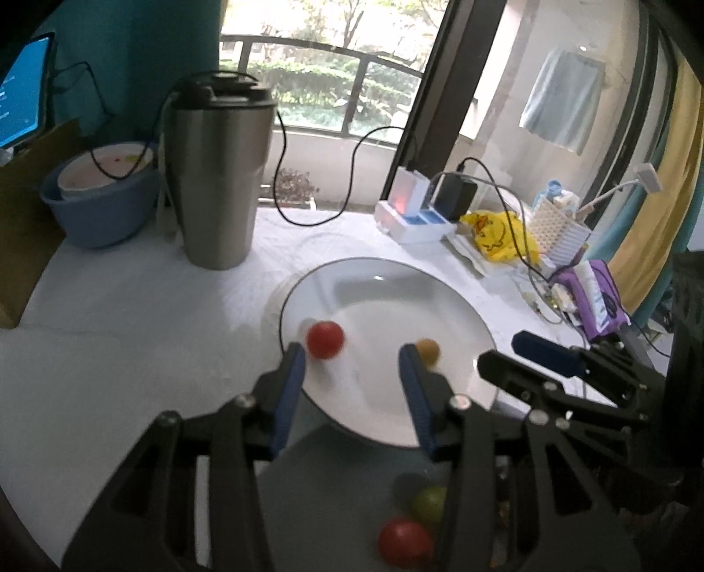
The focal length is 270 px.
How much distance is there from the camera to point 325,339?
0.584ft

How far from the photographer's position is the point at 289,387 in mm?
93

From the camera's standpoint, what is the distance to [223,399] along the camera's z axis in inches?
6.03

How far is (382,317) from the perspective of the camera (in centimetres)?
23.8

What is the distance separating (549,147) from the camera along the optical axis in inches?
45.61

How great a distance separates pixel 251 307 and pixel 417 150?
36.4cm

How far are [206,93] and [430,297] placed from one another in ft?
0.856

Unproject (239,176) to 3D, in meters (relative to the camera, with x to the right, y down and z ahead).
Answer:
(-0.084, -0.083, 0.183)

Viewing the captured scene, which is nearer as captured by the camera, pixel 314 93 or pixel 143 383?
pixel 143 383

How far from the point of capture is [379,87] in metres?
1.567

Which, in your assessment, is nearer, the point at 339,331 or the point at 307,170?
the point at 339,331

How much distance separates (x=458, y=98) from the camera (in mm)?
338

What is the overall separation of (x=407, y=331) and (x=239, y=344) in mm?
141

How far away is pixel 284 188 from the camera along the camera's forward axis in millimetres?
1499

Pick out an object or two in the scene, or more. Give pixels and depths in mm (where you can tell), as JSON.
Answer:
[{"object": "grey dish", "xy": [335, 493], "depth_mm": 126}, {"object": "red tomato", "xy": [324, 339], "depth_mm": 178}, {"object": "green fruit", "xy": [429, 504], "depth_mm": 110}, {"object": "red fruit", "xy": [405, 544]}, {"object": "plate", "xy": [396, 291], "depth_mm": 259}, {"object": "yellow fruit", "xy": [428, 350], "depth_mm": 195}]

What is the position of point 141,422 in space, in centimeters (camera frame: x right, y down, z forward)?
(-13.4, 8.9, 11.8)

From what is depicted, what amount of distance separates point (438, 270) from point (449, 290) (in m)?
0.079

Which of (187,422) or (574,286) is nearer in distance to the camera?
(187,422)
